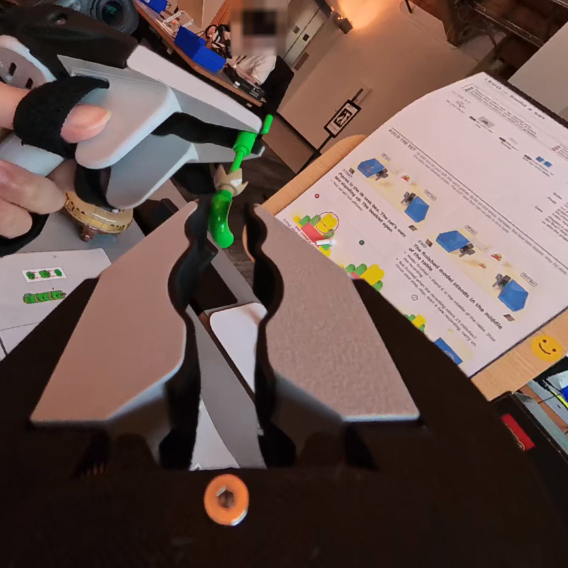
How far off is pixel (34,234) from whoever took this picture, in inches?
I'd say 7.3in.
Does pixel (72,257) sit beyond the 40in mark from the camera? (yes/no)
No
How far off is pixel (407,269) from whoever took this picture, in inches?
Maybe 18.4in.
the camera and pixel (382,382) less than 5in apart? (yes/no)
Yes
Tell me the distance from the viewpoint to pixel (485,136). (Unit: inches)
Somewhere near 19.2in.
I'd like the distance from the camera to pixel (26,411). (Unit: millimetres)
The camera is 63mm from pixel (26,411).
